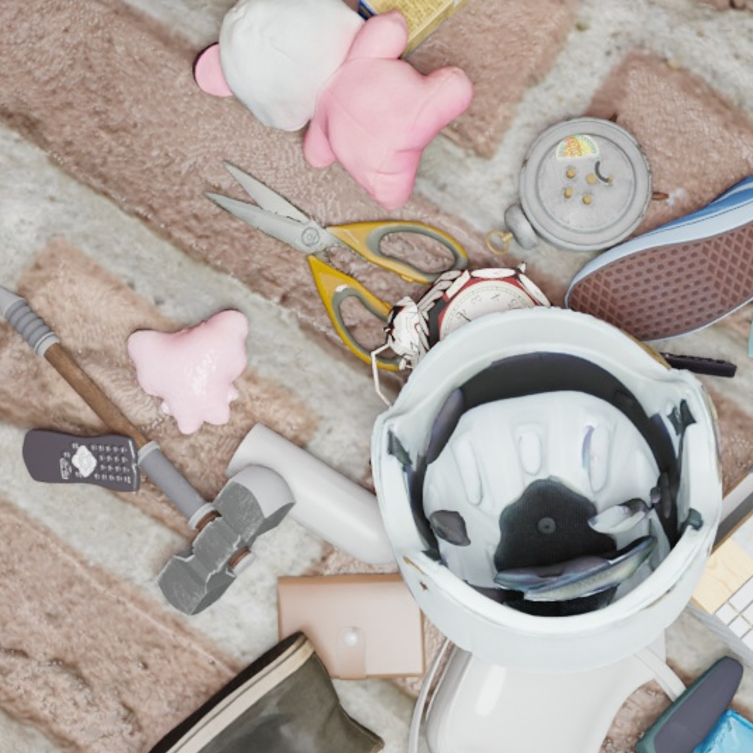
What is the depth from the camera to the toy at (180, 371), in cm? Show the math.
Opposite edges: (236, 310), (181, 433)
True size across the line of sight ≈ 10.9 cm
Size in the image = √((236 - 181)² + (433 - 310)²) = 135 px
Focal length ≈ 1290 px
Distance from the camera = focal length × true size / size in the image = 1290 × 10.9 / 135 = 104.2 cm
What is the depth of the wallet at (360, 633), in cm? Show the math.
Opposite edges: (278, 626), (422, 626)
True size across the line of sight ≈ 11.9 cm
Size in the image = 422 - 278 = 144 px
Distance from the camera = focal length × true size / size in the image = 1290 × 11.9 / 144 = 106.6 cm
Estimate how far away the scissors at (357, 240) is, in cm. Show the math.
Opposite edges: (223, 163), (385, 322)
True size across the line of sight ≈ 18.5 cm
Size in the image = √((385 - 223)² + (322 - 163)²) = 227 px
Distance from the camera = focal length × true size / size in the image = 1290 × 18.5 / 227 = 105.1 cm
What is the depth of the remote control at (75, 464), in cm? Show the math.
Opposite edges: (22, 456), (138, 464)
True size across the line of sight ≈ 9.4 cm
Size in the image = √((138 - 22)² + (464 - 456)²) = 116 px
Distance from the camera = focal length × true size / size in the image = 1290 × 9.4 / 116 = 104.5 cm
